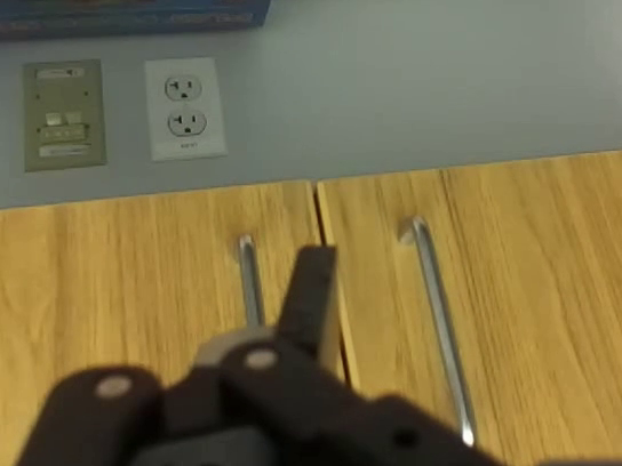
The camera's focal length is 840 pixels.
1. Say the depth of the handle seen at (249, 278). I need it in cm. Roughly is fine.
Somewhere near 36 centimeters.
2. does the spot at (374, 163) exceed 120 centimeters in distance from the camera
no
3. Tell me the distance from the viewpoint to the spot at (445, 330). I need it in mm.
I'd say 349 millimeters.
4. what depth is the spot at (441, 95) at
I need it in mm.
Roughly 863 millimeters from the viewpoint.
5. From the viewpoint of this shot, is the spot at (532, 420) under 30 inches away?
yes
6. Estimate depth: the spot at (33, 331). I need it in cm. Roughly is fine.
Around 36 centimeters.
